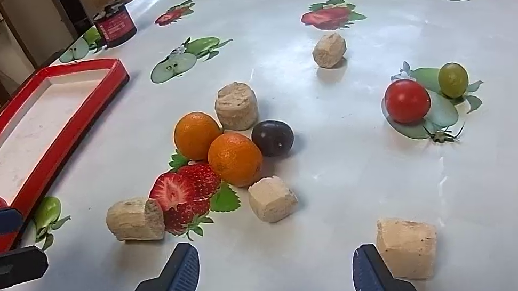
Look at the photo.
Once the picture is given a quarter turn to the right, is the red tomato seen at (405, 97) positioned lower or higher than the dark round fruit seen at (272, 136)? Lower
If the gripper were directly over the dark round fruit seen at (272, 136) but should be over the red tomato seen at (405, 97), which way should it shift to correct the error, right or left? Right
